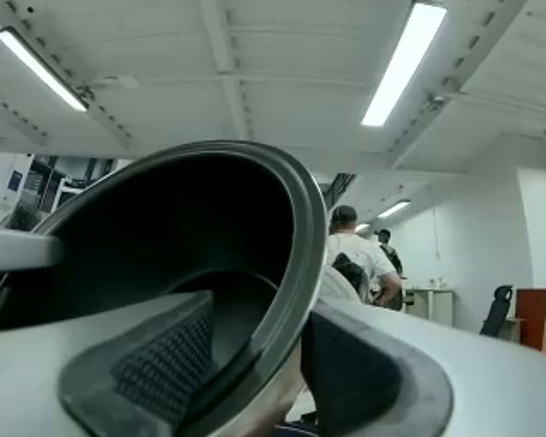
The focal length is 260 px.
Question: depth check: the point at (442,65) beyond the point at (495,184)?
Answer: Nope.

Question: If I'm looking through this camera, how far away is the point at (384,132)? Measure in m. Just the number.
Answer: 2.92

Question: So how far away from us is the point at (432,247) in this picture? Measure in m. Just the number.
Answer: 4.22

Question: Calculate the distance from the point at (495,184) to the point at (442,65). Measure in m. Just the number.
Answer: 1.96

